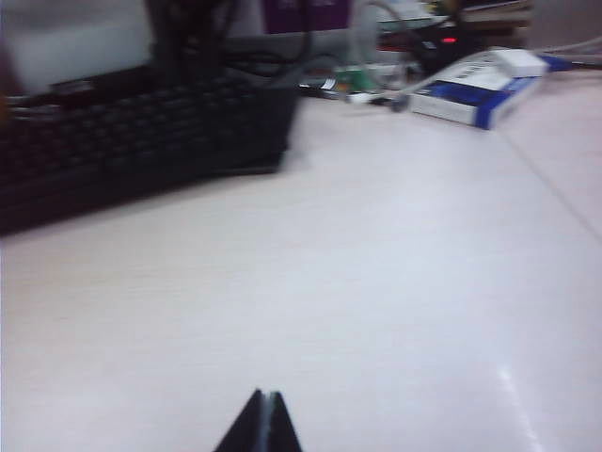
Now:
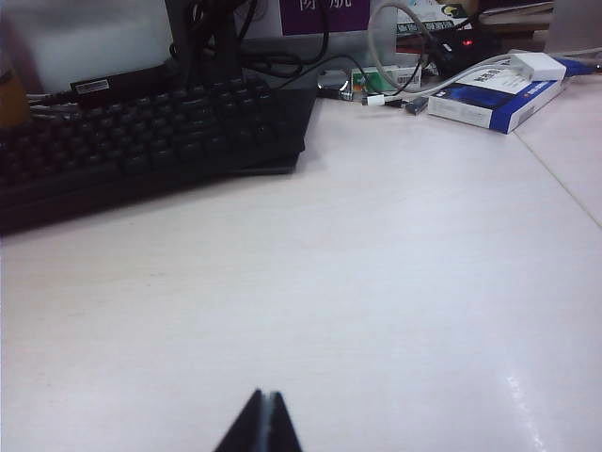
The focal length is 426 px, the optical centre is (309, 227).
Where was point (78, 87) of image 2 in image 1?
[59, 87]
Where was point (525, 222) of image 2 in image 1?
[508, 216]
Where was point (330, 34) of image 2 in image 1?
[312, 33]
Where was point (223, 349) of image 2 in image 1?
[212, 350]
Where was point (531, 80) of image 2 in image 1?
[512, 77]
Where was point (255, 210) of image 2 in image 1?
[241, 210]
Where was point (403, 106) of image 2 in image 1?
[386, 104]
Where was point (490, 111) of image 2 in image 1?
[473, 108]
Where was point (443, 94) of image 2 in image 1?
[425, 92]
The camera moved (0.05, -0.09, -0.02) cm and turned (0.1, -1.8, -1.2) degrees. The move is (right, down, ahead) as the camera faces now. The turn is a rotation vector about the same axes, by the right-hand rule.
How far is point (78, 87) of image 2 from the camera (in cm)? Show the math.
Same point in image 1: (59, 87)
Lens distortion: small
Without the rotation = (59, 87) rotated by (-0.1, 1.8, 1.2) degrees = (80, 85)
Disparity in x = 80 - 78 = 2 px, too small to triangulate
Estimated depth ~ 54.0 cm
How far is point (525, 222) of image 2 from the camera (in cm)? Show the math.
Same point in image 1: (508, 216)
Lens distortion: small
Without the rotation = (508, 216) rotated by (-0.1, 1.8, 1.2) degrees = (525, 221)
Disparity in y = 221 - 222 = -1 px, too small to triangulate
Estimated depth ~ 33.4 cm
